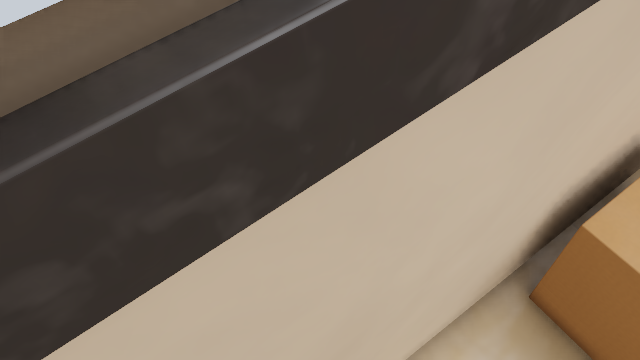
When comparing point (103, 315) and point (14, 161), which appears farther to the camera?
point (103, 315)

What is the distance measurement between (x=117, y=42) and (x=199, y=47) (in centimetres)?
3.9

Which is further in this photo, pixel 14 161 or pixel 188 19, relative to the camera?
pixel 188 19

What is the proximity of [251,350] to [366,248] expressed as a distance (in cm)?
9.8

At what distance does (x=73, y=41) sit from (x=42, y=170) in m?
0.04

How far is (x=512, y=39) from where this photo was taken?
0.17 m

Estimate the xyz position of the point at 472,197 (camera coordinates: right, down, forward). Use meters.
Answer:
(0.117, 0.013, 0.399)

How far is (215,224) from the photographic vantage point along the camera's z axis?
5.32 inches

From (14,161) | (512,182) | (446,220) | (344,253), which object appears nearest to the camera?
(14,161)

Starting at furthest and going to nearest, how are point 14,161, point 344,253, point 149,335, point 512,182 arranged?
point 512,182 → point 344,253 → point 149,335 → point 14,161

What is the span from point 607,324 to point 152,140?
2.261ft

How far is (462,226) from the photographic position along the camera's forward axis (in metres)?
0.44

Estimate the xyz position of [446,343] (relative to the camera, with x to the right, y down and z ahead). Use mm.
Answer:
(179, 231, 735)

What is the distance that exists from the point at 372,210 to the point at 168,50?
0.21 meters

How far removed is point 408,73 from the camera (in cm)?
14.3

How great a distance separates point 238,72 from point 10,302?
2.65 inches

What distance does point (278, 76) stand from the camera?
0.11m

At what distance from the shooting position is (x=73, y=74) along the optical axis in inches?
5.00

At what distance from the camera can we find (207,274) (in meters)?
0.23

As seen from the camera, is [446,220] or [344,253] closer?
[344,253]

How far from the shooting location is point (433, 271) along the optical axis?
18.96 inches

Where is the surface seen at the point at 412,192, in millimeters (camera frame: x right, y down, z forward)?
(56, 8, 316)

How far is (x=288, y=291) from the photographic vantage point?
0.991ft
